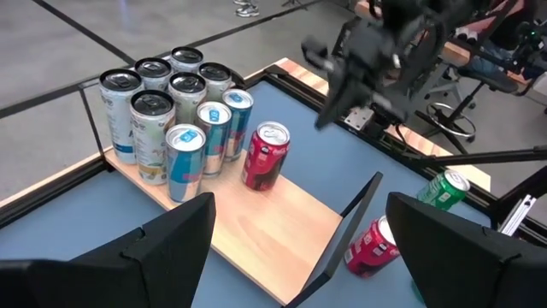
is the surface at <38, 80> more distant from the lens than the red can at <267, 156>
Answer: yep
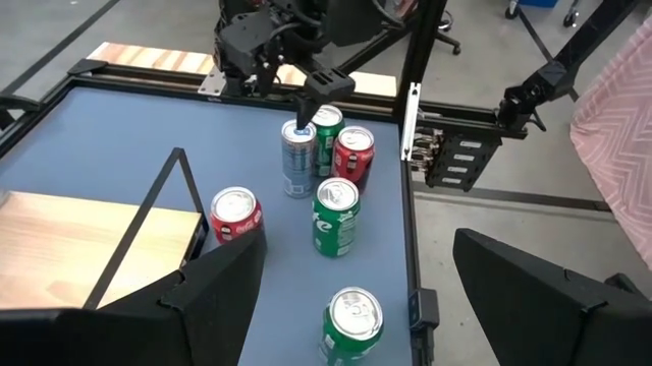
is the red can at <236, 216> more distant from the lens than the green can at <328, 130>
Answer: nope
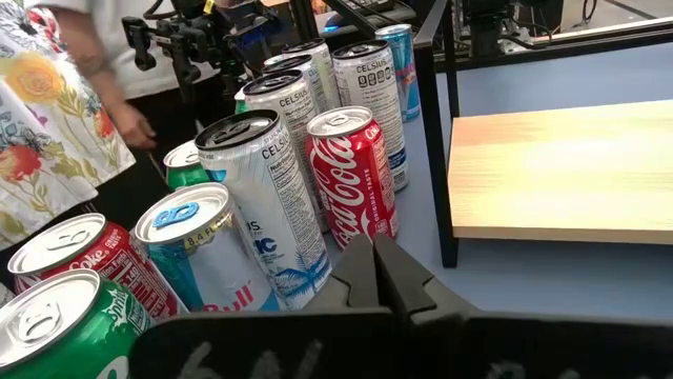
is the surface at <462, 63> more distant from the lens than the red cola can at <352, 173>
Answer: yep
